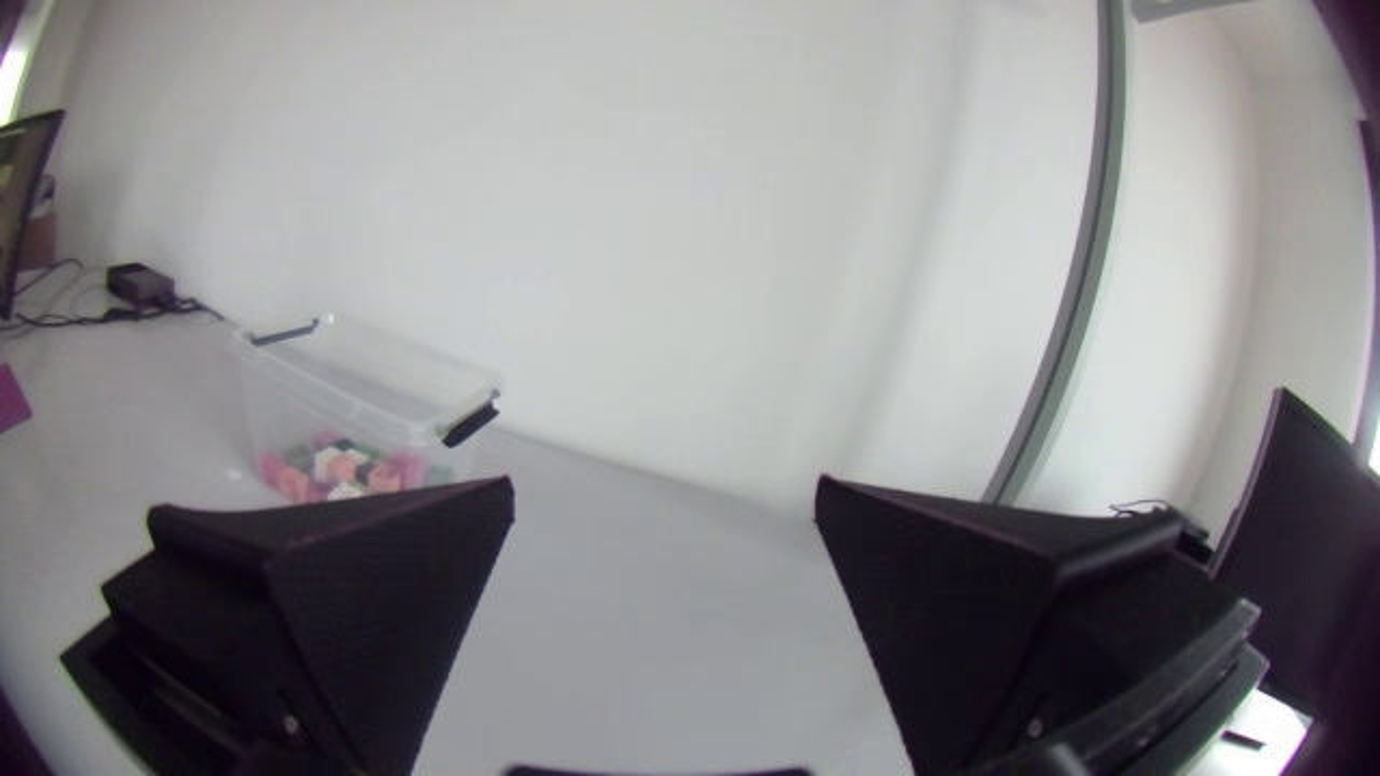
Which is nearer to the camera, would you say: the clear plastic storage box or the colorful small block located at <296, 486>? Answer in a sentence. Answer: Out of the clear plastic storage box and the colorful small block located at <296, 486>, closest to the camera is the clear plastic storage box.
